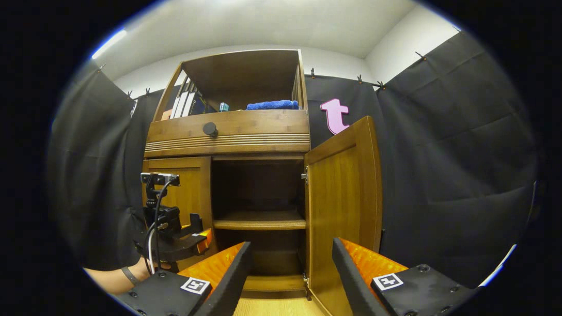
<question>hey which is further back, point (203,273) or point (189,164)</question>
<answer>point (189,164)</answer>
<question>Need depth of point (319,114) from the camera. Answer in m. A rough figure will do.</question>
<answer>1.03m</answer>
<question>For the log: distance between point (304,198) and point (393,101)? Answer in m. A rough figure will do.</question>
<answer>1.18m</answer>
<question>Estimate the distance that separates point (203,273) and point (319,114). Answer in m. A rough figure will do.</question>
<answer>1.08m</answer>
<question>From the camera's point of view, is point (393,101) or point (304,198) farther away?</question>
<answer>point (393,101)</answer>
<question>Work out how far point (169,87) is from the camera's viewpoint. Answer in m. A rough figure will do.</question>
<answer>0.56m</answer>
